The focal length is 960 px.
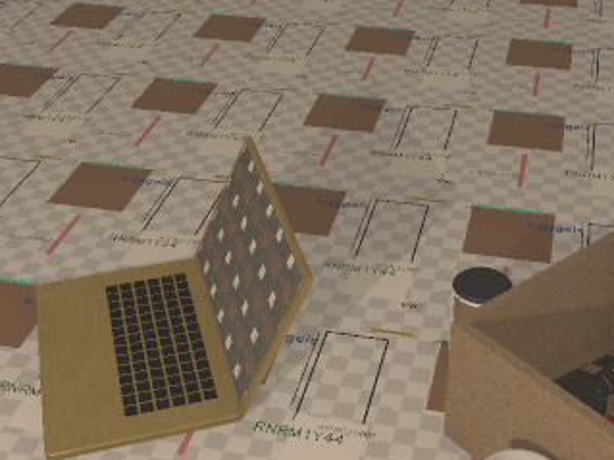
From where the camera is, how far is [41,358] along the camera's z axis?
1.234m

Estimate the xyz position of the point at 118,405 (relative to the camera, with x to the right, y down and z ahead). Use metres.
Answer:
(-0.226, 0.211, 1.159)

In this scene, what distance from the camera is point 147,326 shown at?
4.194ft

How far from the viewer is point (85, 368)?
1215 mm

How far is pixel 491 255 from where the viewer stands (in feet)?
4.607

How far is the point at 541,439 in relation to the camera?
0.962 metres

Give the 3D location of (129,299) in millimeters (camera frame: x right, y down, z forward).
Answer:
(-241, 96, 1328)

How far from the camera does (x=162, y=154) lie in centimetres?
168.0

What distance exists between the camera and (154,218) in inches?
59.70

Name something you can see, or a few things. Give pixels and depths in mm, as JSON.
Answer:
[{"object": "laptop", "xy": [172, 328], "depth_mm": 1273}]

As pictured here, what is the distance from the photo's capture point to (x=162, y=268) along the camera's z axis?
1.386 metres
